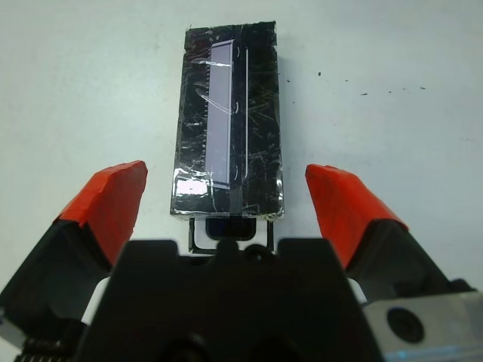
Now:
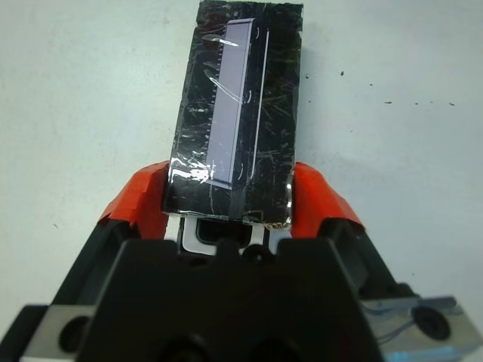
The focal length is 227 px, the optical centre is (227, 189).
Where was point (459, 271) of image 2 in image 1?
[451, 239]
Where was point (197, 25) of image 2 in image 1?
[185, 51]
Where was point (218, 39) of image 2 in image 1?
[204, 61]
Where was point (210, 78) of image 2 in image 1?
[202, 95]
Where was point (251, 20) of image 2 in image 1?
[232, 41]
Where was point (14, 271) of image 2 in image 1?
hidden
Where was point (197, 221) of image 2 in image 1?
[206, 220]
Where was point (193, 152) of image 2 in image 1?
[193, 161]
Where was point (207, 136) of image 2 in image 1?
[204, 145]
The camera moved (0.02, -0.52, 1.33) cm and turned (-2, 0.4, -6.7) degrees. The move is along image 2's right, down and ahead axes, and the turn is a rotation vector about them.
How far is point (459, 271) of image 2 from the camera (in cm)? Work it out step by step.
Same point in image 1: (451, 239)
Lens distortion: too large to triangulate
Depth by eye ≈ 12.5 cm
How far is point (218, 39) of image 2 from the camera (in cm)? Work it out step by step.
Same point in image 1: (204, 61)
Lens distortion: small
Without the rotation = (204, 61) rotated by (2, -0.4, 6.7) degrees = (218, 48)
Shift in y = 48 − 39 = 9 px, too small to triangulate
Depth by eye ≈ 11.7 cm
